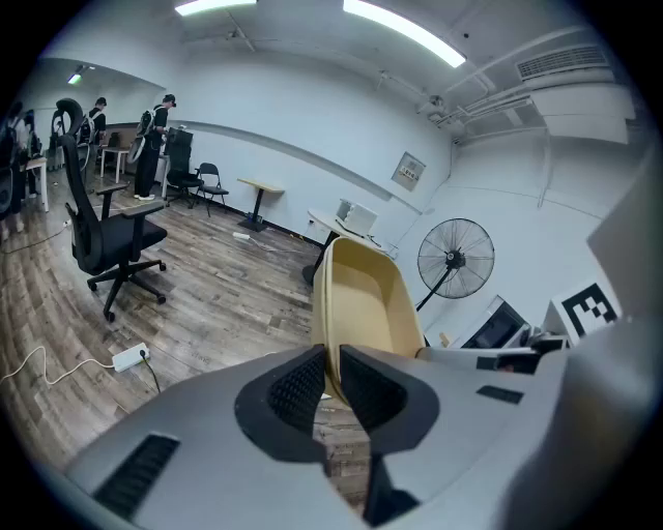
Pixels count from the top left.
Along the viewing direction, how far away is the container at (362, 304)?
Answer:
0.18 m
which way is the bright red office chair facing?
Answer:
The office chair is black, not red; it faces right.
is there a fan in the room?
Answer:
Yes, there's a large round fan on the right.
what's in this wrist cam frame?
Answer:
A fisheye view of a room with a wood-look floor, where a black-tipped gripper is at a tan bin, with an office chair, small tables, a large fan and people in the background.
